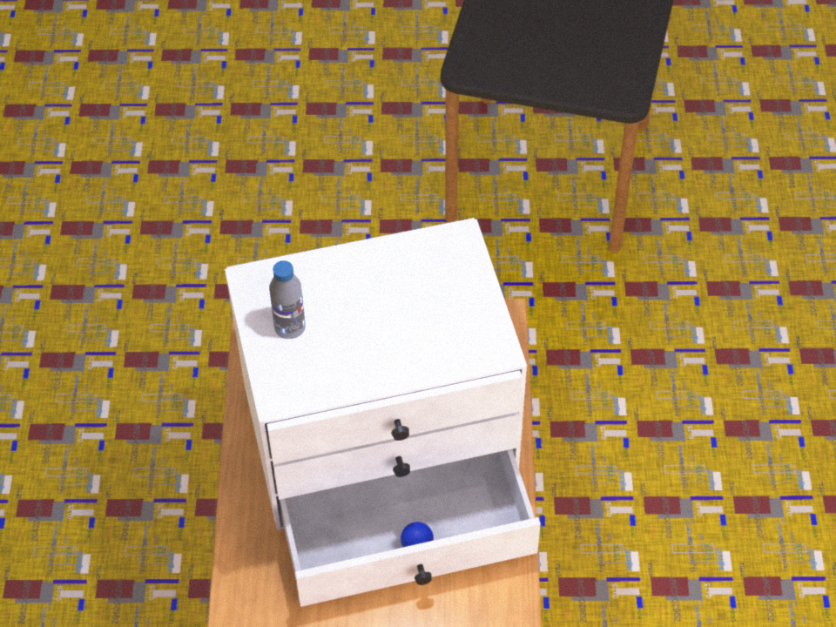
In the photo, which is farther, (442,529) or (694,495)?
(694,495)

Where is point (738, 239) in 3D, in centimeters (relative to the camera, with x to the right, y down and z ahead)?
(72.6, -16.7, 384.2)

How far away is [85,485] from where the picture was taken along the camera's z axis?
3.483 metres

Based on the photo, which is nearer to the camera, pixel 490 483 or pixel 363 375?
pixel 363 375

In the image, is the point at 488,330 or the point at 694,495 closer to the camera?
the point at 488,330

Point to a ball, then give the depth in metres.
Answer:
(416, 534), 2.647 metres

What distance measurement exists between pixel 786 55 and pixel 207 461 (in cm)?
177.5

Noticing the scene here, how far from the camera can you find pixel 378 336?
100.20 inches

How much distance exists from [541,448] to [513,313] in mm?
628

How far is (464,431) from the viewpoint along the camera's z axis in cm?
259.7

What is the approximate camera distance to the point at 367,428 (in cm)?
252.0

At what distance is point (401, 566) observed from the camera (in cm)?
260.9

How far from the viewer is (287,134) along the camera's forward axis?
4.042 metres

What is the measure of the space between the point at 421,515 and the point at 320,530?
0.164m

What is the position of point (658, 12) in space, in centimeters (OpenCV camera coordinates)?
(51.5, -64.4, 362.1)

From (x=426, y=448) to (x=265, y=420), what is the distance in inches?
11.12

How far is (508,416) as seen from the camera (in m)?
2.596

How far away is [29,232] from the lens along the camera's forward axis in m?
3.875
